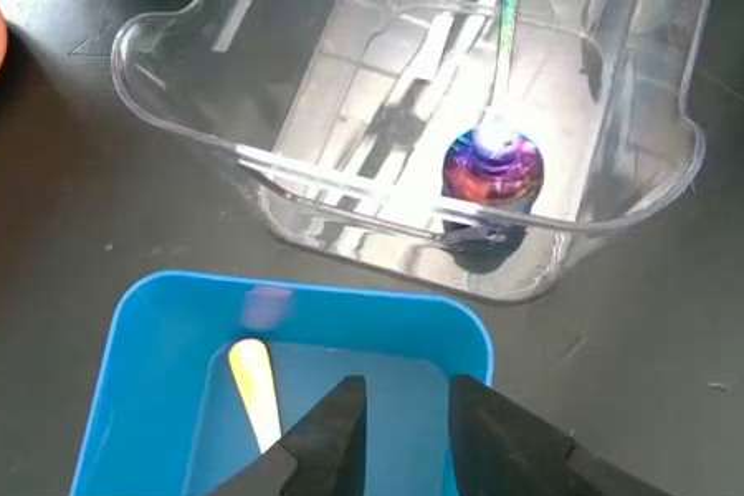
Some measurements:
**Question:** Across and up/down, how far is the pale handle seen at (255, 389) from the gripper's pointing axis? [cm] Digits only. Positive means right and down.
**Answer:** -5.5, 6.2

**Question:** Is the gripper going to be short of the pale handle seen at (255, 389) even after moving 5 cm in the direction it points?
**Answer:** Yes.

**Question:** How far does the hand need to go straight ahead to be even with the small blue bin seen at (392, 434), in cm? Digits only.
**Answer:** 10.1

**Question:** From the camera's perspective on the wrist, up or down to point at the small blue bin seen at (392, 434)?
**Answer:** down

